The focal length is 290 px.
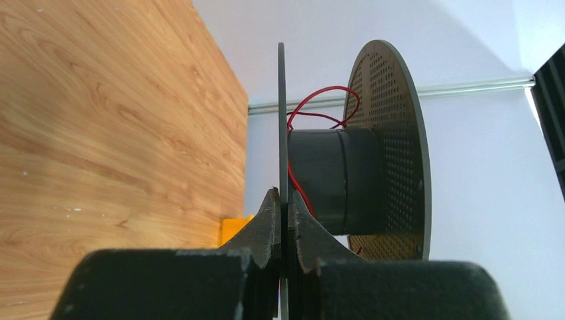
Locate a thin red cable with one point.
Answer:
[320,100]

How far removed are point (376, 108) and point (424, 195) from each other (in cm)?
6.9

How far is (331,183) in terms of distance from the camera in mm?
181

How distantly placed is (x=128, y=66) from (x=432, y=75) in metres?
0.873

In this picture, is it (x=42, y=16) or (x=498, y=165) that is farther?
(x=498, y=165)

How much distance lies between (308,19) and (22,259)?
2.254 feet

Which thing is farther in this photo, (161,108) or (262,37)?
(262,37)

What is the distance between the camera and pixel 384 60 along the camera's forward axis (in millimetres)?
168

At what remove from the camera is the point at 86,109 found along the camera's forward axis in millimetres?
352

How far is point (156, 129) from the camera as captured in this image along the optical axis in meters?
0.487

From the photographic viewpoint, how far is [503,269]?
791 mm

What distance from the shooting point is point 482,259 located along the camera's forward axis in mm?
806

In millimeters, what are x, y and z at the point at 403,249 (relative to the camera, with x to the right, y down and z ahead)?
(59, 44, 146)

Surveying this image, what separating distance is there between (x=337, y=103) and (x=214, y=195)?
56.8 cm

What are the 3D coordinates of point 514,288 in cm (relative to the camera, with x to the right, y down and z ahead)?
(61.7, 34.1, 77.4)

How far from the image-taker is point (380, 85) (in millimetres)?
173

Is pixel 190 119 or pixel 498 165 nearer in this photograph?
pixel 190 119

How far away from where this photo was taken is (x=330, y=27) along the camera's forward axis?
725 mm
